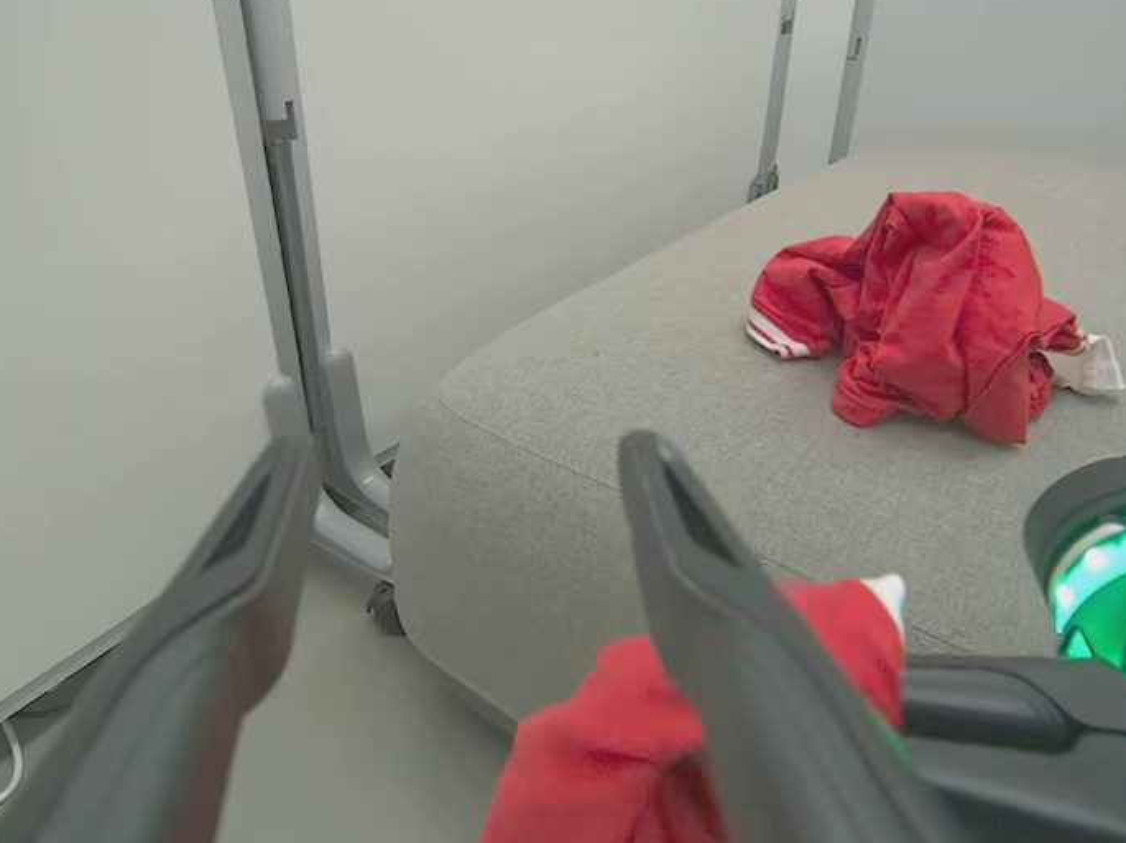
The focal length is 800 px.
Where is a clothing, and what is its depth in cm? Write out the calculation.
Location: (919, 288)
Edge pixels: (835, 237), (1036, 414)
Apparent span = √((1036 - 835)² + (414 - 237)²) = 268 px
Physical span ≈ 16.0 cm
Depth = focal length × physical span / apparent span = 800 × 16.0 / 268 = 47.8 cm
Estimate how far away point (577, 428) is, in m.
0.529
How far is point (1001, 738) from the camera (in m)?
0.128
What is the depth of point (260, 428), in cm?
82.6
